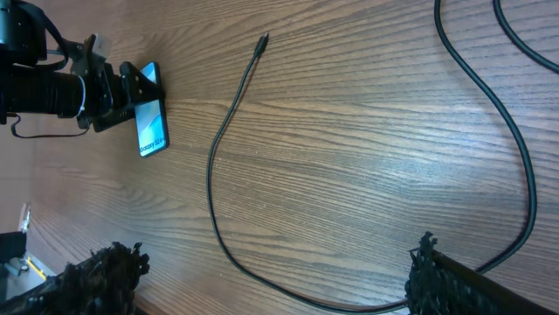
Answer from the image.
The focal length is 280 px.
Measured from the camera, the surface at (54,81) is 36.0 cm away.
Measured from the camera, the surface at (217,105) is 41.5 cm away.
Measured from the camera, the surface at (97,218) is 58.5 cm away.
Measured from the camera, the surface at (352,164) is 30.5 cm away.
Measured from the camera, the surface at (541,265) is 22.2 cm away.
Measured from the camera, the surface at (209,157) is 41.6 cm away.
